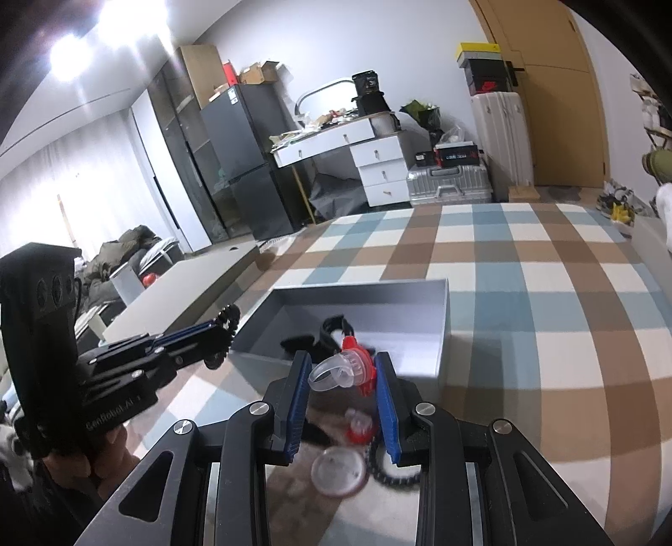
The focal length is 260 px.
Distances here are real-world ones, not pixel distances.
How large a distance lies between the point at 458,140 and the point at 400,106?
0.557m

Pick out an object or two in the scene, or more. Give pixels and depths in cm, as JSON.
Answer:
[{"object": "checked cloth", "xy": [546, 294], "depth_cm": 22.2}, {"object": "round badge", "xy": [338, 473], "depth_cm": 15.3}]

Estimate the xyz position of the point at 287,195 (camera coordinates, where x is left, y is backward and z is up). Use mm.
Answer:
(462, -2036, 799)

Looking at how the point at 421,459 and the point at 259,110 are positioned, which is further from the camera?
the point at 259,110

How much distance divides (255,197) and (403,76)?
1589 millimetres

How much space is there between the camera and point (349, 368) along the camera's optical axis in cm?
10.6

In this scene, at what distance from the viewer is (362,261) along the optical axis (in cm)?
40.8

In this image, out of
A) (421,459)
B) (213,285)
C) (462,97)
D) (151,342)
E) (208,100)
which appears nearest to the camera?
(421,459)

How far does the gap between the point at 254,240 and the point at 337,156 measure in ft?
3.683

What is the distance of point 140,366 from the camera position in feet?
0.344

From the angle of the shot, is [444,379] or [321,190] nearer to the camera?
[444,379]

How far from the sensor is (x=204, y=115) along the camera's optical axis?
162.4 cm

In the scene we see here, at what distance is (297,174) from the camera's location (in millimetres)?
1982

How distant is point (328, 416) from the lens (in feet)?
0.661

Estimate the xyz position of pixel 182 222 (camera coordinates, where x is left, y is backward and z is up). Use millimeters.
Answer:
(2020, -2739, 865)

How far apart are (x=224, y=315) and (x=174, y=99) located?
297.7 centimetres

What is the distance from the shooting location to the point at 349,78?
1516 mm

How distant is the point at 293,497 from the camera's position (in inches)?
5.66
